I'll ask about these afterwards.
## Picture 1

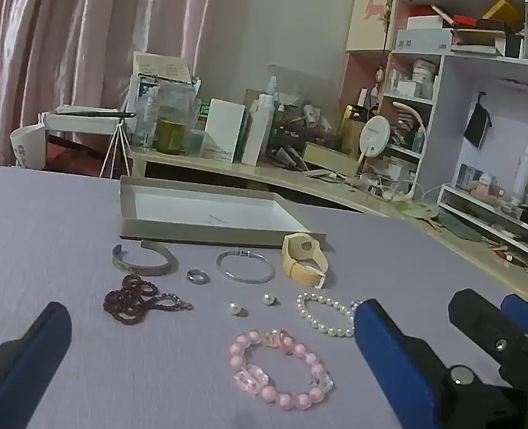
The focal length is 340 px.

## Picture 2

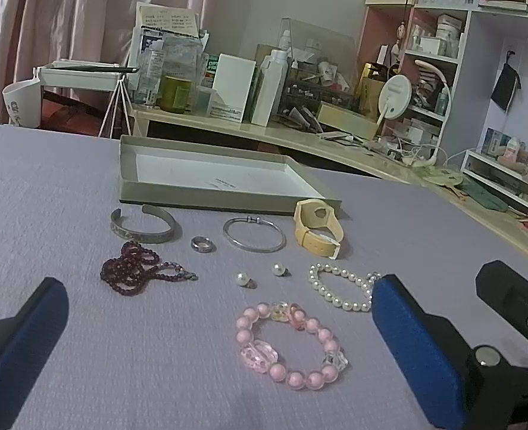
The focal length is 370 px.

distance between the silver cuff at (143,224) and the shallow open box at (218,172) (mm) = 222
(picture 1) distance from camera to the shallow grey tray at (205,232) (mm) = 428
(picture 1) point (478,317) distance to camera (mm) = 130
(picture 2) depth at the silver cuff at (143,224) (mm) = 364
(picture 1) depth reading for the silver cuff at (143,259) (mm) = 357
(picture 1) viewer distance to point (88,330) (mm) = 230
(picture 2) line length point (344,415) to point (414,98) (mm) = 1206
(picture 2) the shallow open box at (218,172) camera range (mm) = 566
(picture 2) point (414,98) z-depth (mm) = 1180
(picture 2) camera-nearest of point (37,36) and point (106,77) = point (106,77)
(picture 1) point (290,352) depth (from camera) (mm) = 274
